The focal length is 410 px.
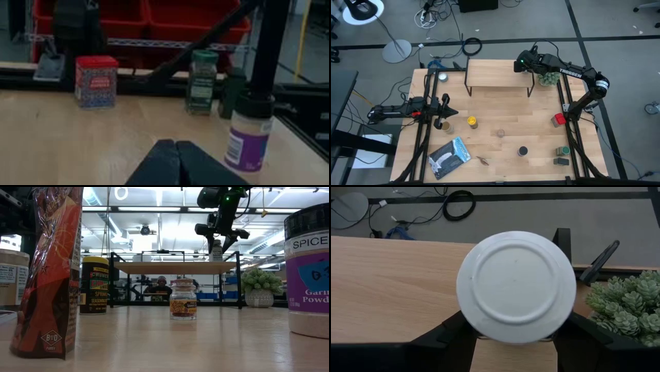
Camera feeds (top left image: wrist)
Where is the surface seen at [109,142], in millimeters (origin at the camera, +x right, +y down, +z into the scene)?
(-79, 71, 574)

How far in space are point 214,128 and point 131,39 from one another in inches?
57.35

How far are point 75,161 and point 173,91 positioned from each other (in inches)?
12.31

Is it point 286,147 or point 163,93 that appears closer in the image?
point 286,147

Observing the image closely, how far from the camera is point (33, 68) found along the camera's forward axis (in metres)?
0.811

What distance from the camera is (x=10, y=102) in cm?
67.6

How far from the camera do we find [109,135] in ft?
1.957

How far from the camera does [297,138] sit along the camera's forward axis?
667mm

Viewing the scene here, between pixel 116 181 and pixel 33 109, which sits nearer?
pixel 116 181

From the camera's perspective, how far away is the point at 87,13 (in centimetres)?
70.3

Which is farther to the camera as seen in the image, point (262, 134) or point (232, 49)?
point (232, 49)

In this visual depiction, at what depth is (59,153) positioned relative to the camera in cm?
53.0

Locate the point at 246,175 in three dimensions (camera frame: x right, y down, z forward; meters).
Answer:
(0.098, 0.100, 0.499)

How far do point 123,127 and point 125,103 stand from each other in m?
0.103

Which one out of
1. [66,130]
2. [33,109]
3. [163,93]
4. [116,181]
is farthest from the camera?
[163,93]

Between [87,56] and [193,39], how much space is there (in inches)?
56.30

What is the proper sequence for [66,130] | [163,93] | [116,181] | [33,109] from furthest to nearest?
[163,93] → [33,109] → [66,130] → [116,181]

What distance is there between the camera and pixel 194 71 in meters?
0.698

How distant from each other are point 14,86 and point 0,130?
0.176 m

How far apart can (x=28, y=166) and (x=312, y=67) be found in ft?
12.063

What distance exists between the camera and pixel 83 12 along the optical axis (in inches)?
27.41

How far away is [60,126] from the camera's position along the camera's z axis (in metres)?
0.606

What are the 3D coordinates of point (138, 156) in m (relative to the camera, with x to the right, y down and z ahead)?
(-0.036, 0.086, 0.547)
